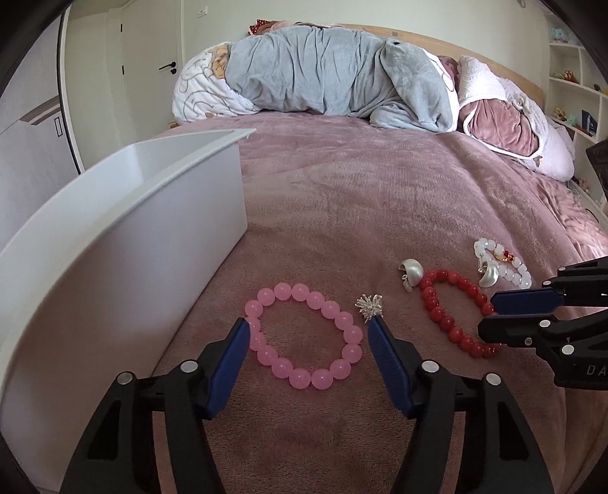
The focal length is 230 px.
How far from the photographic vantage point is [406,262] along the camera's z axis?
166 millimetres

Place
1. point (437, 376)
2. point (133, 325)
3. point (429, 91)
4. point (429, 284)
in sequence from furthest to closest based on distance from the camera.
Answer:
point (429, 91), point (429, 284), point (133, 325), point (437, 376)

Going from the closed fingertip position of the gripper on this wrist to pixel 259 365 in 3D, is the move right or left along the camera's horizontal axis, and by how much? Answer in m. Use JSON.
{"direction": "left", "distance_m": 0.027}

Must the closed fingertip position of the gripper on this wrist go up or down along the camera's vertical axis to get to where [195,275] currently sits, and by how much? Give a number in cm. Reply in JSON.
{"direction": "up", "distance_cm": 2.5}

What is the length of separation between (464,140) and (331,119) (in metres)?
0.43

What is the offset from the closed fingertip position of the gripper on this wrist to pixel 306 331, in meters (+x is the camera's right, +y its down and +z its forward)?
(0.000, 0.008, 0.011)

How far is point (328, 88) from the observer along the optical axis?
2.151ft

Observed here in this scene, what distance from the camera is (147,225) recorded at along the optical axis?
9.5 centimetres

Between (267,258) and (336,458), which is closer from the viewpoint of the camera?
(336,458)

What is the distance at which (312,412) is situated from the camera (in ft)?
0.34

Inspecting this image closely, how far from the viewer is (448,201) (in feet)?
0.78

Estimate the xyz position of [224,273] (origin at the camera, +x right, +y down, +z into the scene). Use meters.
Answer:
(-0.066, 0.009, 0.180)

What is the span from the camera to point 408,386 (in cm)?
6.6

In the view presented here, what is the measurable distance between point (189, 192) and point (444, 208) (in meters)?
0.25

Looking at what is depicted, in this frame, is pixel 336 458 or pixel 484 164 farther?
pixel 484 164

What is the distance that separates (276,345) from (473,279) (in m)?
0.16

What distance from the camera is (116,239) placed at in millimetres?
77

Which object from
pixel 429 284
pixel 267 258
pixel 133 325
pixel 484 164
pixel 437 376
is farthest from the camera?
pixel 484 164

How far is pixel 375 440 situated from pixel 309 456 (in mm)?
34

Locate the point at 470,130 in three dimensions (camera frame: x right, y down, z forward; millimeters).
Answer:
(586, -469, 581)

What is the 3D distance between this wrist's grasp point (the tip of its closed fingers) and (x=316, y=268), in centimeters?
5.6

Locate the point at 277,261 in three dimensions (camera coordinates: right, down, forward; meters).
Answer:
(-0.023, 0.000, 0.186)

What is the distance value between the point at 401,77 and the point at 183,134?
0.66 metres

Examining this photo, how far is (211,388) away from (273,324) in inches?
3.19

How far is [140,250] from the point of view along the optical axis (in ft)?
0.31

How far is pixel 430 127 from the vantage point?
21.19 inches

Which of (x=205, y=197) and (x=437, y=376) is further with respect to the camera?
(x=205, y=197)
